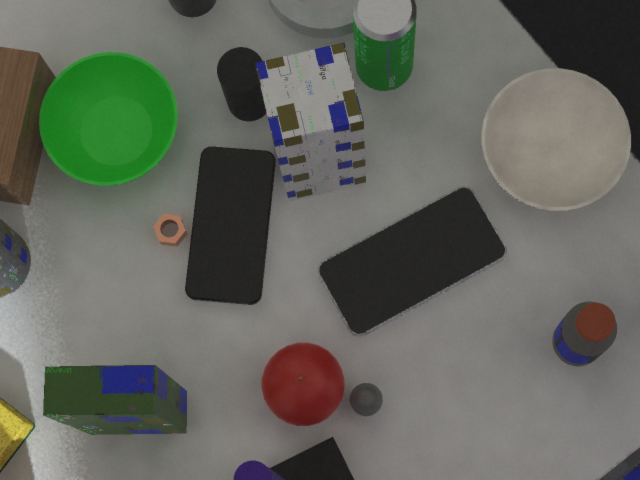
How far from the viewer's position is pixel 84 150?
1239mm

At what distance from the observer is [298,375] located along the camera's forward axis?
3.689 ft

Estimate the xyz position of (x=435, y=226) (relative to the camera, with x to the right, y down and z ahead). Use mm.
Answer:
(103, -12, 1206)

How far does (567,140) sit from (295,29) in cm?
27.0

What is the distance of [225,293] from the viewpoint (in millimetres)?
1201

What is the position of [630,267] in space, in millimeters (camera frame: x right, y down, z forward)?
(275, 24, 1199)

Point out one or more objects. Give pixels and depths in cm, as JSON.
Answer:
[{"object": "nut", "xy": [163, 223], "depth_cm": 121.6}, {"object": "phone", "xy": [230, 225], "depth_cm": 121.5}]

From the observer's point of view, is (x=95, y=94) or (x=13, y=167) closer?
(x=13, y=167)

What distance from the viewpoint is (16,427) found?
116.1 centimetres

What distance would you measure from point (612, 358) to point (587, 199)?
0.140 meters

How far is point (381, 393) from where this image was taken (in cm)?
116.6

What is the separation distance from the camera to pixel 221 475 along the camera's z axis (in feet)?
3.851

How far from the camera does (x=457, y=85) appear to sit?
124.3 centimetres

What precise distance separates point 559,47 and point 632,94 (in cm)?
16.6

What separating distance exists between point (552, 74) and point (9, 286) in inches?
20.34

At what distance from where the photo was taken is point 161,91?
4.026ft
